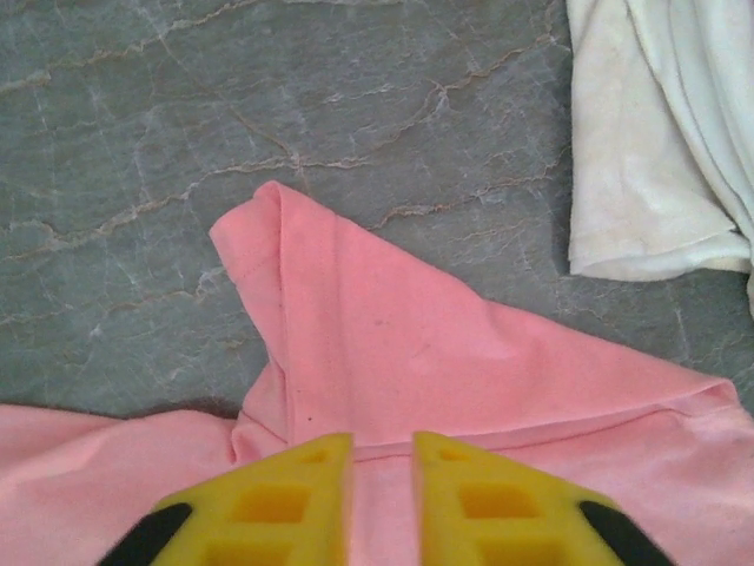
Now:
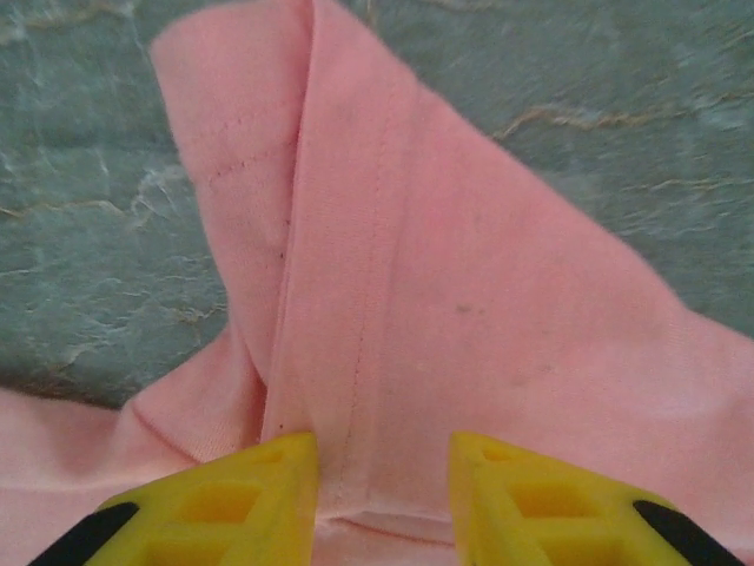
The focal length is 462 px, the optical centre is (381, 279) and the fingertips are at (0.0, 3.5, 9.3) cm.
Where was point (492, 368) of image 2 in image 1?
[400, 350]
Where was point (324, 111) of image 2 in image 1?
[289, 237]
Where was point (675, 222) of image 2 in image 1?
[479, 254]
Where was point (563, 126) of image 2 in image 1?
[410, 216]
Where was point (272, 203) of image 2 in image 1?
[269, 283]
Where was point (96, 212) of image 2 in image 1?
[178, 297]
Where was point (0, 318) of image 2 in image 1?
[135, 361]
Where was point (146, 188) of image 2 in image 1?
[203, 281]
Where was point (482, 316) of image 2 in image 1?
[389, 325]
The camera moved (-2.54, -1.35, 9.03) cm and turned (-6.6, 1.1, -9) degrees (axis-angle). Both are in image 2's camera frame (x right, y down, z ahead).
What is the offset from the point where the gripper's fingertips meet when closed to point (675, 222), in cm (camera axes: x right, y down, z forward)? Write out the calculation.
Match in image 1: (479, 254)
Lens distortion: small
Corrected for the turn = (479, 254) rotated by (6.6, -1.1, 9) degrees = (478, 216)
Disparity in x = 478 − 675 = -197 px
Pixels from centre = 478 − 381 = 97 px
Depth = (focal length × move right − pixels from centre × move ahead) / disparity = (462 × (-2.54) − 97 × 9.03) / (-197) = (-1173.48 − 875.91) / (-197) = -2049.39 / (-197) = 10.4 cm
Right of the camera = (x − centre x) × depth / focal length = (675 − 381) × 10.4 / 462 = 6.6 cm
Down from the camera = (y − centre y) × depth / focal length = (222 − 279) × 10.4 / 462 = -1.3 cm
From the fingertips = (right, down, depth) − fingertips = (6.6, -1.3, 10.4) − (0.0, 3.5, 9.3) = (6.6, -4.8, 1.1) cm
Between the fingers? no
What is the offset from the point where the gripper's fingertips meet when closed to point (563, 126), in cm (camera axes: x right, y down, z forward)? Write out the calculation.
Match in image 1: (410, 216)
Lens distortion: small
Corrected for the turn = (410, 216) rotated by (6.6, -1.1, 9) degrees = (416, 166)
Disparity in x = 416 − 563 = -147 px
Pixels from centre = 416 − 381 = 35 px
Depth = (focal length × move right − pixels from centre × move ahead) / disparity = (462 × (-2.54) − 35 × 9.03) / (-147) = (-1173.48 − 316.05) / (-147) = -1489.53 / (-147) = 10.1 cm
Right of the camera = (x − centre x) × depth / focal length = (563 − 381) × 10.1 / 462 = 4.0 cm
Down from the camera = (y − centre y) × depth / focal length = (126 − 279) × 10.1 / 462 = -3.3 cm
From the fingertips = (right, down, depth) − fingertips = (4.0, -3.3, 10.1) − (0.0, 3.5, 9.3) = (4.0, -6.8, 0.8) cm
Between the fingers? no
